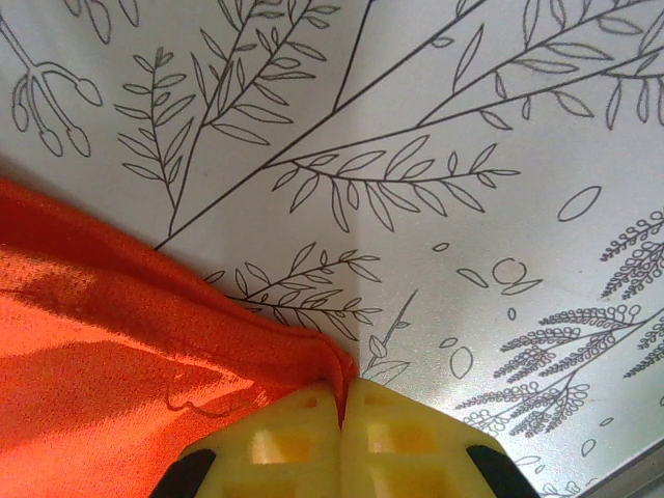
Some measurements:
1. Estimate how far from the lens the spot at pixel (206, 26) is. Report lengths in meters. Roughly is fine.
0.06 m.
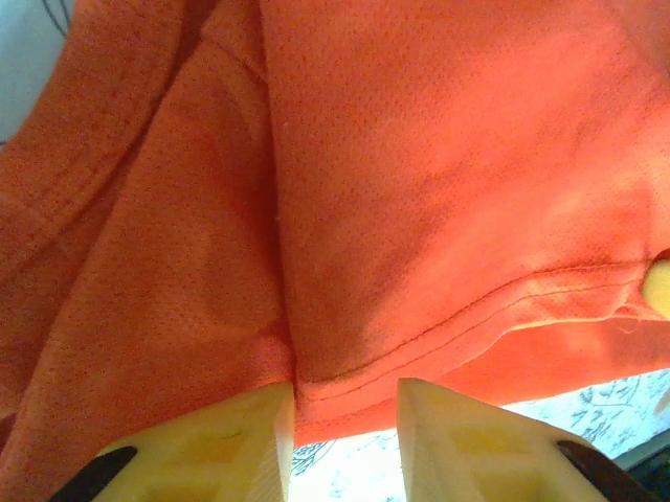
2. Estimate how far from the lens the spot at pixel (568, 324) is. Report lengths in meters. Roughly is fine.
0.17 m.
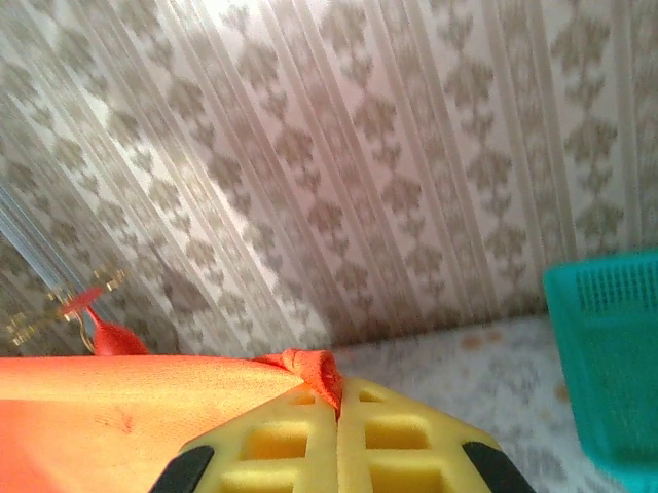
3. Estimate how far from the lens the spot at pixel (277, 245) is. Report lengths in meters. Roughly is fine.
0.77 m.
